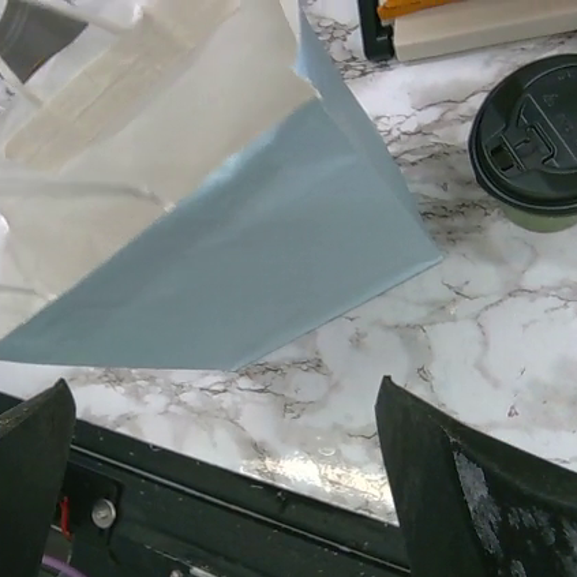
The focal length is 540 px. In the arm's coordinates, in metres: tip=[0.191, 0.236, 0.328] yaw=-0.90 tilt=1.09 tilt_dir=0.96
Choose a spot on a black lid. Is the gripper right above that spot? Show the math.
Black lid: at (561, 132)
Where the gripper would land: (428, 403)
Gap right in the image ≈ 0.100 m
Gap up in the image ≈ 0.144 m
Image right, in the arm's axes = (cos(yaw), sin(yaw)) = (cos(-0.90), sin(-0.90)) = (0.622, -0.783)
Image up, in the arm's axes = (-sin(yaw), cos(yaw)) = (0.783, 0.622)
Move = gap right × image right + gap up × image up = 0.100 × (0.622, -0.783) + 0.144 × (0.783, 0.622) = (0.175, 0.011) m
Goal = tip + move = (0.191, 0.236) + (0.175, 0.011) = (0.366, 0.247) m
Length of the move = √(0.175² + 0.011²) = 0.175 m
Lined up (within 0.02 m)? 0.175 ≥ 0.02, so no
